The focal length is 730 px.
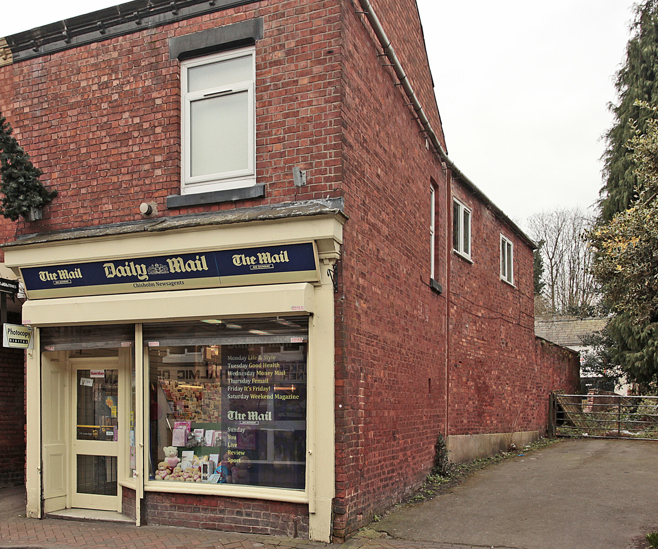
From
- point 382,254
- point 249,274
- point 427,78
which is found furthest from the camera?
point 427,78

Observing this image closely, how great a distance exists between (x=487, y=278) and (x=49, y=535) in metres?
11.5

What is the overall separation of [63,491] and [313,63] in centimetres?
665

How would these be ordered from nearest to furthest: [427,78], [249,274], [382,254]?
[249,274] < [382,254] < [427,78]

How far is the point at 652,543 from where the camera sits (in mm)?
7643

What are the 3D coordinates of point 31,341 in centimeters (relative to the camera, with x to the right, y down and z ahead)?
(-406, 91, 971)

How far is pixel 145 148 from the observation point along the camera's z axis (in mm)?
9255

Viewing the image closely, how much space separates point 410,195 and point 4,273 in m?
6.25

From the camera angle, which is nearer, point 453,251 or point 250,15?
point 250,15

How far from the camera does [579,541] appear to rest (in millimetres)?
8308

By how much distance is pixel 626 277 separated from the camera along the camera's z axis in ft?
44.6

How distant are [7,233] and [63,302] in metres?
1.80

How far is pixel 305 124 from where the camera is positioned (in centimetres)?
847

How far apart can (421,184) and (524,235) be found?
31.7 ft

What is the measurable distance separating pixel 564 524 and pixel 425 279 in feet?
15.0

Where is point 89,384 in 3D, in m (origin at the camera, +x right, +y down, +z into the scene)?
(-3.35, 1.54, 10.03)

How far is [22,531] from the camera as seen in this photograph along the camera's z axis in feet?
29.2

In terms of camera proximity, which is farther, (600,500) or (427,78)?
(427,78)

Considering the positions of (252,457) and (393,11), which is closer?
(252,457)

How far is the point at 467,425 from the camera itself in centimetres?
1491

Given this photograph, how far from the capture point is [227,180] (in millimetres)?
8907

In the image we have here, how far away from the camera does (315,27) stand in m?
8.47

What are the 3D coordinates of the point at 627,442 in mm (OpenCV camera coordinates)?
(7613, 4288, 19389)
